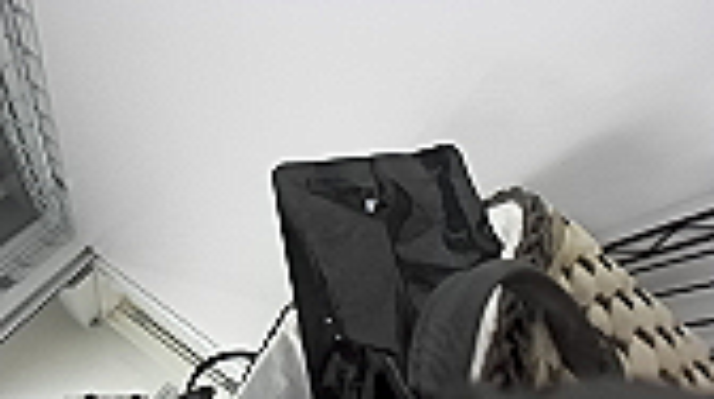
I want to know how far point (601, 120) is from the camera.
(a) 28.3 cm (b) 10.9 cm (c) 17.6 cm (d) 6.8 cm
a
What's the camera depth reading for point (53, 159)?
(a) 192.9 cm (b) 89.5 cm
b
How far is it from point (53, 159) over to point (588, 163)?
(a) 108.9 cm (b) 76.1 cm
a
